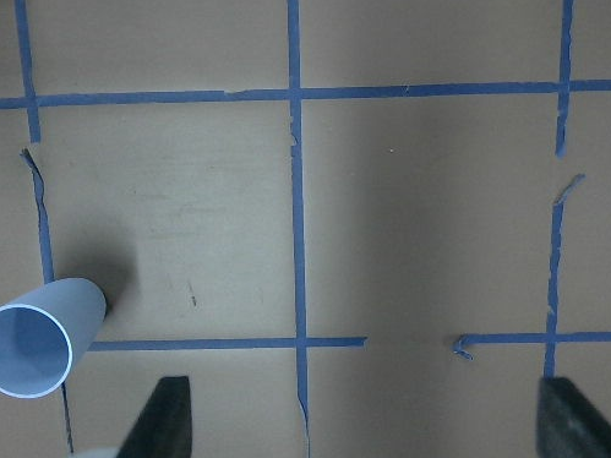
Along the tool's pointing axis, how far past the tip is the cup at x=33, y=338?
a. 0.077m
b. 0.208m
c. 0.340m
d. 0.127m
c
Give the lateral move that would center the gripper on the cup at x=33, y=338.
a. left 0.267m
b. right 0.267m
a
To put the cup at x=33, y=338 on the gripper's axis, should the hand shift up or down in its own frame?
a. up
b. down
b
